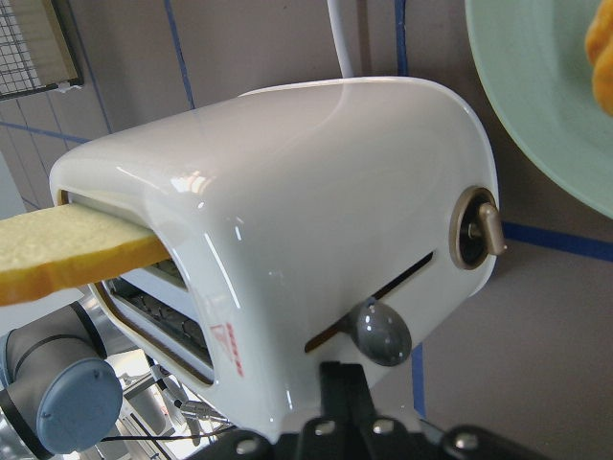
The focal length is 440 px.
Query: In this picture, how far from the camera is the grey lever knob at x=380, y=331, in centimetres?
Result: 14.2 cm.
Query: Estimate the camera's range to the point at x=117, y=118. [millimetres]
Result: 575 mm or so.
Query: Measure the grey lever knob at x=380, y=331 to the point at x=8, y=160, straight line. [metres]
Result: About 1.535 m.
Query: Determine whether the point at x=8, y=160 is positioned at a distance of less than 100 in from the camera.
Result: yep
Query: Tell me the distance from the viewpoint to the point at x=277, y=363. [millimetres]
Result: Maybe 145 mm.
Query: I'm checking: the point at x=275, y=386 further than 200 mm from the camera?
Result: nope
